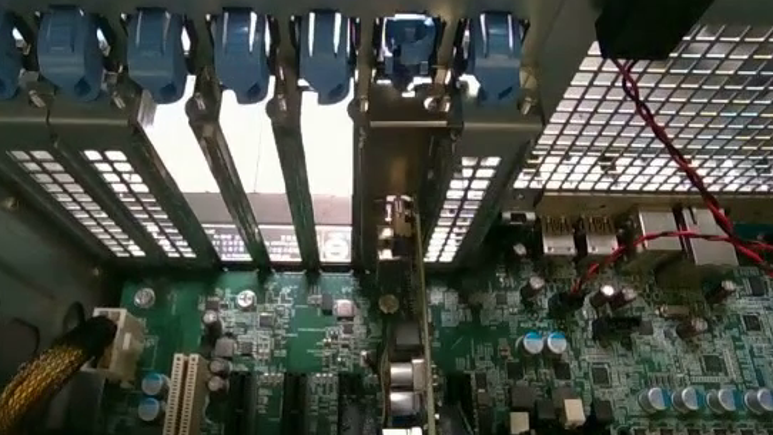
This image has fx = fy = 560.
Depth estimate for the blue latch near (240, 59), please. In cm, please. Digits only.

12.9

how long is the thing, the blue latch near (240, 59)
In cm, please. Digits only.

2.2

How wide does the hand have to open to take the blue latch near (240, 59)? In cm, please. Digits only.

1.2

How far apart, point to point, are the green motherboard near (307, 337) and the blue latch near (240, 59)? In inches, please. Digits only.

5.1

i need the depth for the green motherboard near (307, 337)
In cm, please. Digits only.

22.4

